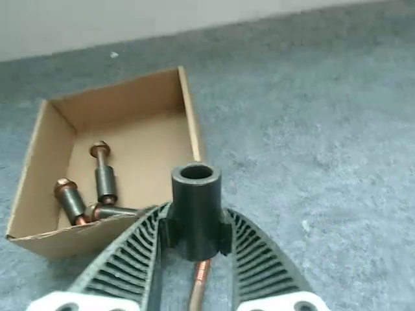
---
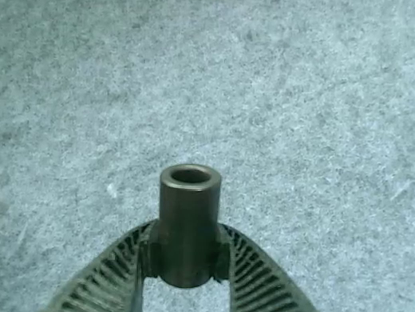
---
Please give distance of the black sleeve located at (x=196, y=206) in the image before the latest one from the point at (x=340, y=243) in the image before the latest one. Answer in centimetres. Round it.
16 centimetres

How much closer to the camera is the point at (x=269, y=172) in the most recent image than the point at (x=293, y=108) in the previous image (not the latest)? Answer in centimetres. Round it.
11 centimetres

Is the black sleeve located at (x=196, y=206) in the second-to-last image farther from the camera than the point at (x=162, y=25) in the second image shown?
no

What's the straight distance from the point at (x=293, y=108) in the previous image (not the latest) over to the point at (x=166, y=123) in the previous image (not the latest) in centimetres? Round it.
14 centimetres

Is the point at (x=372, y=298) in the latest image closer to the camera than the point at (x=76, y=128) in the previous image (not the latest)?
yes

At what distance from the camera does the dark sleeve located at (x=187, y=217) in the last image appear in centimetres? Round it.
10 centimetres

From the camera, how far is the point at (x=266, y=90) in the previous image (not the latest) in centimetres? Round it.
33 centimetres

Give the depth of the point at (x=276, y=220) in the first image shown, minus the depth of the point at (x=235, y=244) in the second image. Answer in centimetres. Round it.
13 centimetres

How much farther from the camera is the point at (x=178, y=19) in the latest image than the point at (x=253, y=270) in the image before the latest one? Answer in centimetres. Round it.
16 centimetres

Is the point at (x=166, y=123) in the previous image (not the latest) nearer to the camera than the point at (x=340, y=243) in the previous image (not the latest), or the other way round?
the point at (x=340, y=243) in the previous image (not the latest)

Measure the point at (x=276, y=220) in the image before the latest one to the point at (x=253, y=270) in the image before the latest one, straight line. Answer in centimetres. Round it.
16 centimetres

